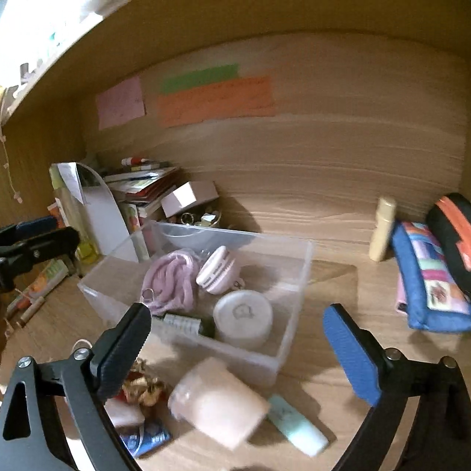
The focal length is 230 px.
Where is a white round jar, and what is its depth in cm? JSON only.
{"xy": [243, 317], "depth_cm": 23.4}
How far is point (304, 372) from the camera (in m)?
0.201
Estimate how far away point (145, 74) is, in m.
0.304
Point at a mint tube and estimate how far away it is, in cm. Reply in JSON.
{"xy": [299, 425], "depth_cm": 14.6}
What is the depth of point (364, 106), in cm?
23.7
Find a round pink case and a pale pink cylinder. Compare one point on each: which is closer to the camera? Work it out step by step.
Round pink case: pixel (219, 271), depth ≈ 26.6 cm
Pale pink cylinder: pixel (217, 402), depth ≈ 13.7 cm
Comparison: 13.7 < 26.6
Closer to the camera: pale pink cylinder
